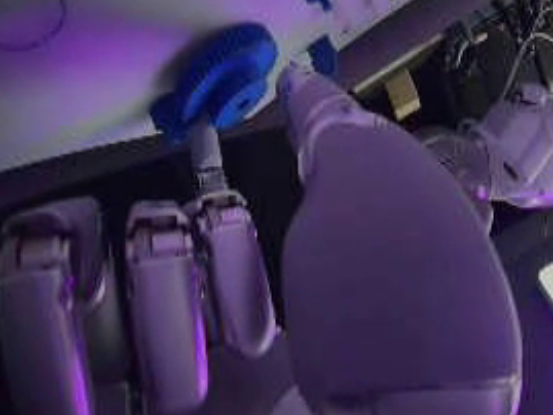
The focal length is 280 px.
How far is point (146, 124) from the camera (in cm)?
16.3
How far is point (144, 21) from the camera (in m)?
0.09
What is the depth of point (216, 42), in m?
0.12
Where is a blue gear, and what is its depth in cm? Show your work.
Location: (223, 81)
Edges: (170, 139), (267, 30)
Span in the image = √((267 - 170)² + (139 - 30)²) = 146 px
Physical span ≈ 7.1 cm
Distance from the camera = focal length · physical span / span in the image = 280 · 7.1 / 146 = 13.6 cm
